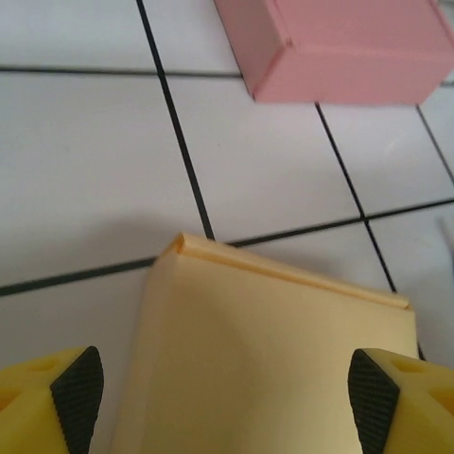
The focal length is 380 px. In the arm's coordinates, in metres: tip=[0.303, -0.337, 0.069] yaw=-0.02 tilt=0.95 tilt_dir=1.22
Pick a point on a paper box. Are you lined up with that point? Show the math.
Paper box: pixel (248, 338)
Going straight down, the gripper lands at: (185, 371)
Gap right in the image ≈ 0.023 m
Gap up in the image ≈ 0.011 m
Image right, in the arm's axes = (cos(yaw), sin(yaw)) = (cos(-0.02), sin(-0.02)) = (1.000, -0.020)
Image up, in the arm's axes = (-sin(yaw), cos(yaw)) = (0.020, 1.000)
Move = gap right × image right + gap up × image up = 0.023 × (1.000, -0.020) + 0.011 × (0.020, 1.000) = (0.023, 0.011) m
Goal = tip + move = (0.303, -0.337) + (0.023, 0.011) = (0.326, -0.326) m
Length of the move = √(0.023² + 0.011²) = 0.025 m
Lined up (within 0.02 m)? 0.025 ≥ 0.02, so no
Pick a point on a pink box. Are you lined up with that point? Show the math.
Pink box: pixel (330, 51)
Going straight down, the gripper lands at: (185, 371)
Gap right in the image ≈ 0.070 m
Gap up in the image ≈ 0.159 m
Image right, in the arm's axes = (cos(yaw), sin(yaw)) = (cos(-0.02), sin(-0.02)) = (1.000, -0.020)
Image up, in the arm's axes = (-sin(yaw), cos(yaw)) = (0.020, 1.000)
Move = gap right × image right + gap up × image up = 0.070 × (1.000, -0.020) + 0.159 × (0.020, 1.000) = (0.073, 0.158) m
Goal = tip + move = (0.303, -0.337) + (0.073, 0.158) = (0.376, -0.179) m
Length of the move = √(0.073² + 0.158²) = 0.174 m
Lined up (within 0.02 m)? 0.174 ≥ 0.02, so no
